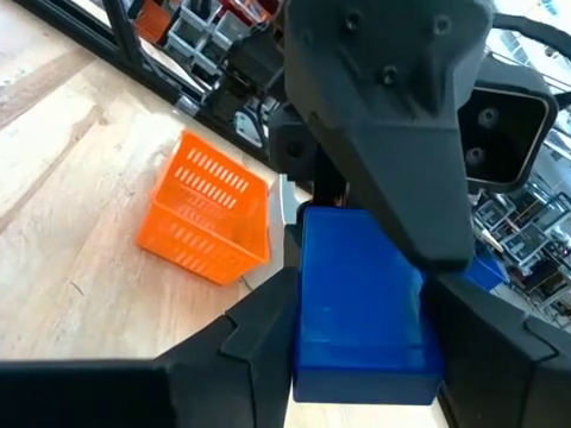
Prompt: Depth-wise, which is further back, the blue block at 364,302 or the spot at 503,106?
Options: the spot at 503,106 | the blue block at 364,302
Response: the spot at 503,106

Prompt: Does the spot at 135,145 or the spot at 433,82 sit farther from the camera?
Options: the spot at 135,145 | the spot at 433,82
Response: the spot at 135,145

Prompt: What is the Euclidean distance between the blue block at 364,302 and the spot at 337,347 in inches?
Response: 0.5 inches.

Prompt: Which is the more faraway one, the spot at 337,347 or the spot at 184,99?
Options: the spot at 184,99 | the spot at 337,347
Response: the spot at 184,99

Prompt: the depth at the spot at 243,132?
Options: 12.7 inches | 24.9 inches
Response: 24.9 inches

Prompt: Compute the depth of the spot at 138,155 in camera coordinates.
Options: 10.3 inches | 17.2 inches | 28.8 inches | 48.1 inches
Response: 17.2 inches

